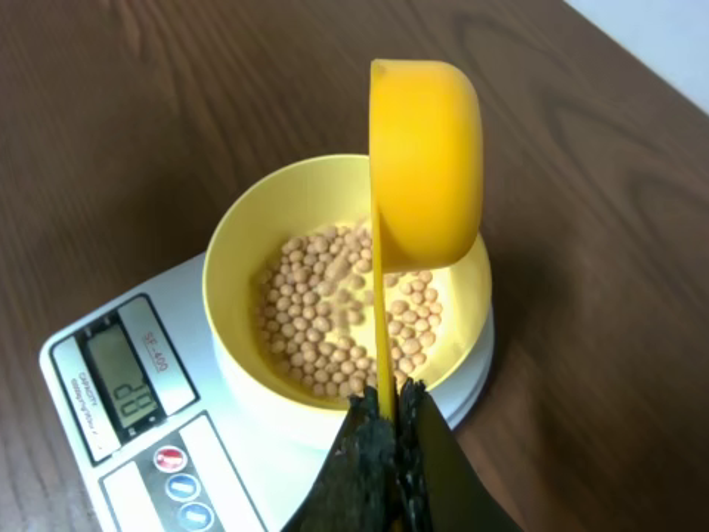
To push the display off the nearer of the photo's left and right edges, which side of it do I poke, right or left?
Right.
Which side edge of the image is the display not close to, left or right?
Right.
If only the right half of the picture were blacked out, would the white scale at 191,466 be mostly blacked out too?
No.
